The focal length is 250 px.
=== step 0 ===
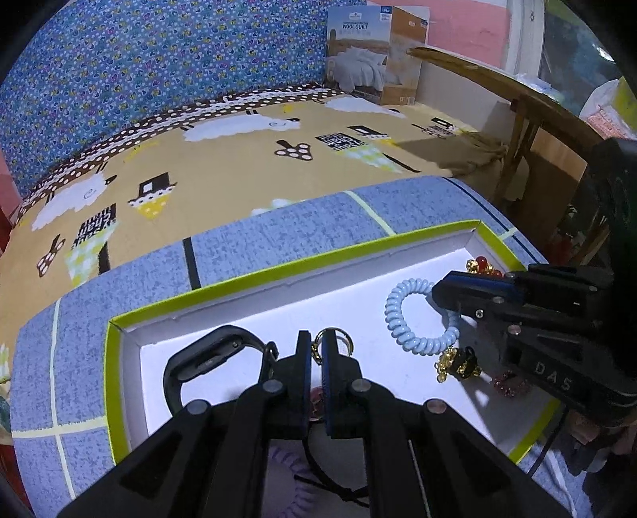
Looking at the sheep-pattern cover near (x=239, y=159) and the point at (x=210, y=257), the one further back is the sheep-pattern cover near (x=239, y=159).
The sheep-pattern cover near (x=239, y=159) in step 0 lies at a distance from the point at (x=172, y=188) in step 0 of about 5.7 in.
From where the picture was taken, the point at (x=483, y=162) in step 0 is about 19.9 in away.
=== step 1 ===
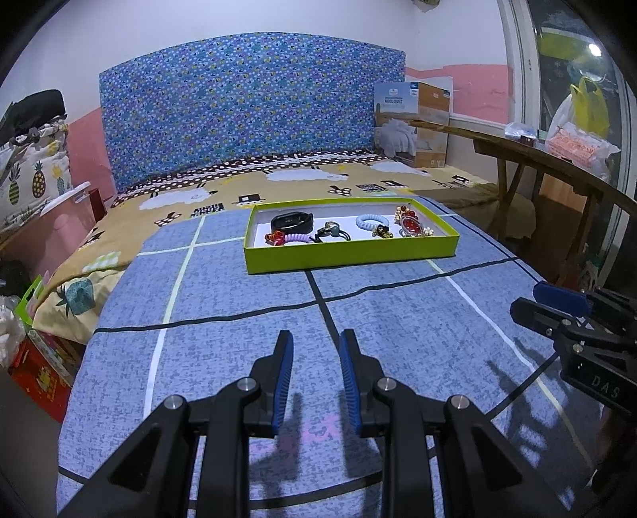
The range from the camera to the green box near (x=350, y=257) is 10.9 in.
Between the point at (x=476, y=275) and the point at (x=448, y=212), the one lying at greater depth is the point at (x=448, y=212).
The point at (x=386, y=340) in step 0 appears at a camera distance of 5.4 in.
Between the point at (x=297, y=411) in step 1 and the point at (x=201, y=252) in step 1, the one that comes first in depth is the point at (x=297, y=411) in step 1.
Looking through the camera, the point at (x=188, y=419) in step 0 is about 2.3 in away.
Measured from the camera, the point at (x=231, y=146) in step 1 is 46.9 in away.
